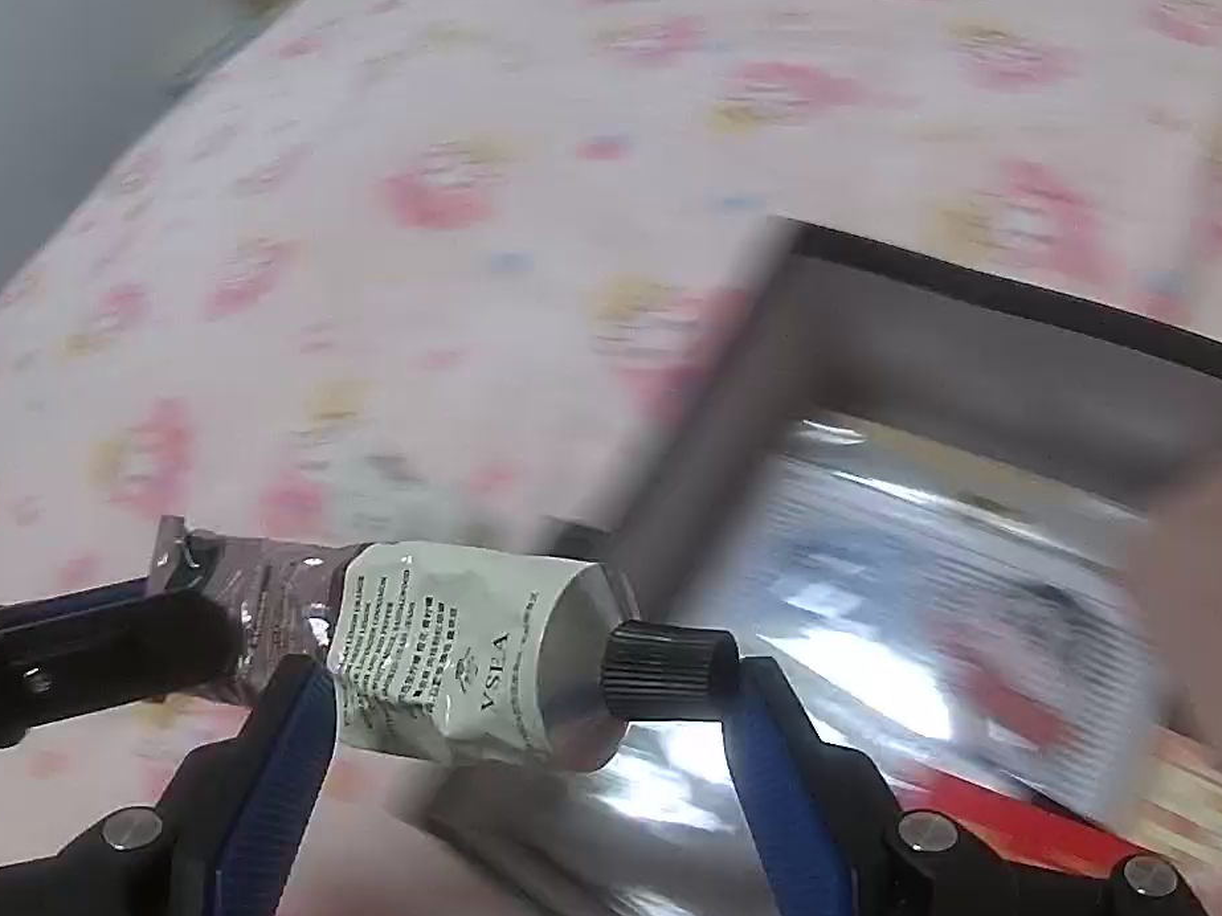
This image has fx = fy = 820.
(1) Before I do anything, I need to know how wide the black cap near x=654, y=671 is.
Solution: 13 millimeters, roughly.
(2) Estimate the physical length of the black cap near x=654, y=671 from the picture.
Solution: I'd put the black cap near x=654, y=671 at 18 millimeters.
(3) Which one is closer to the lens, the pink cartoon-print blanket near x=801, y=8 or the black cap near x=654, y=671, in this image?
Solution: Closer: the black cap
